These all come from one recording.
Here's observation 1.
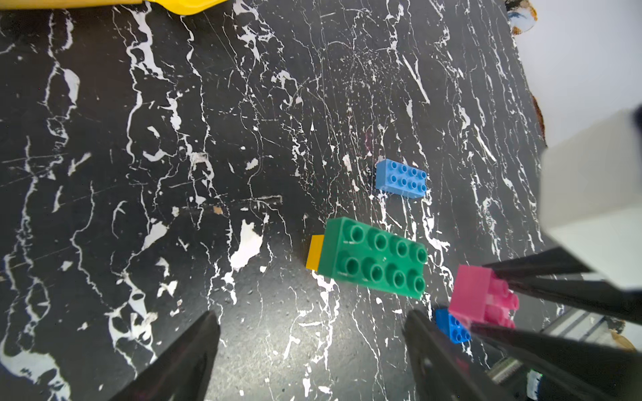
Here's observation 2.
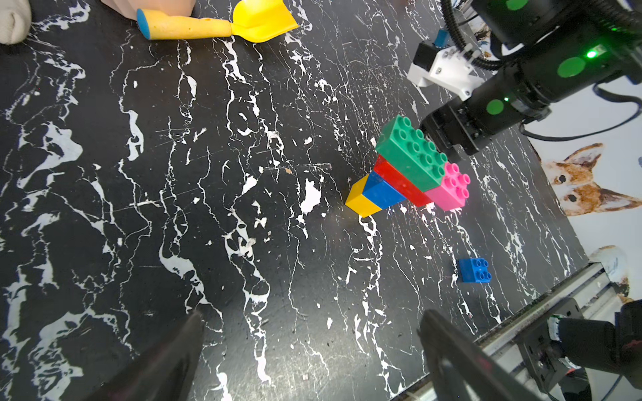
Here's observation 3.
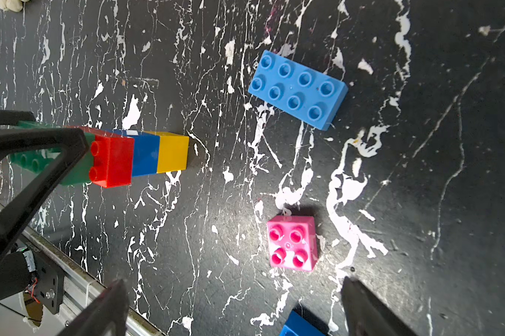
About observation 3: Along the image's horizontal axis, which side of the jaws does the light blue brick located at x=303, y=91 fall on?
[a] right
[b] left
a
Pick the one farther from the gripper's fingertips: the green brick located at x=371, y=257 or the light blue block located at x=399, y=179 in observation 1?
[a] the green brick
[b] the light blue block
b
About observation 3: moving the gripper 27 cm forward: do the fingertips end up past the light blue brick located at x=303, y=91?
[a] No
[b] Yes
b
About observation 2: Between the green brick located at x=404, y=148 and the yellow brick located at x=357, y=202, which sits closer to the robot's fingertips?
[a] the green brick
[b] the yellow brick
a
